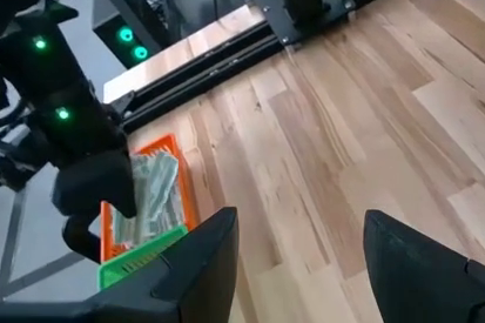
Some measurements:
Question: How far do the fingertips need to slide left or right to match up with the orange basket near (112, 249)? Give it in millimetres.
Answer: 198 millimetres to the left

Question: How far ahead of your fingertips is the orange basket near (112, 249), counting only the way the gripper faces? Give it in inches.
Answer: 10.9 inches

